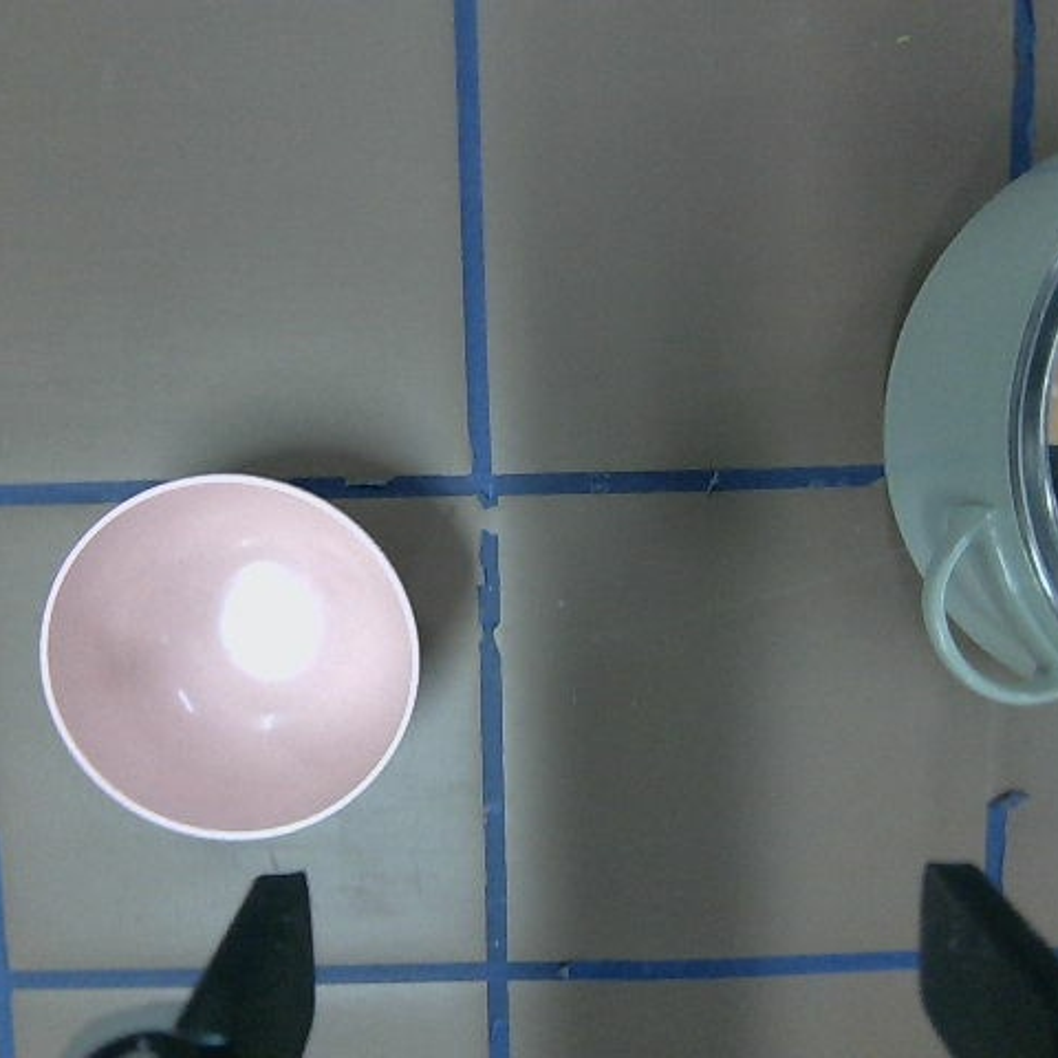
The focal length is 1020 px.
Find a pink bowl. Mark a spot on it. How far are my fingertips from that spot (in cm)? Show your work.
Where the fingertips would meet: pixel (609, 898), depth ~ 16.0 cm
Pink bowl: pixel (228, 638), depth ~ 47.0 cm
Forward = object depth - fingertip depth = 47.0 - 16.0 = 31.0 cm
Right of the fingertips ~ -15.3 cm
Down from the fingertips ~ -0.7 cm
Total distance = sqrt(forward**2 + right**2 + down**2) = sqrt(31.0**2 + (-15.3)**2 + (-0.7)**2) = 34.6 cm
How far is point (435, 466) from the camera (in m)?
0.482
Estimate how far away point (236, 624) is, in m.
0.471
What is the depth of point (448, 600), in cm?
49.1
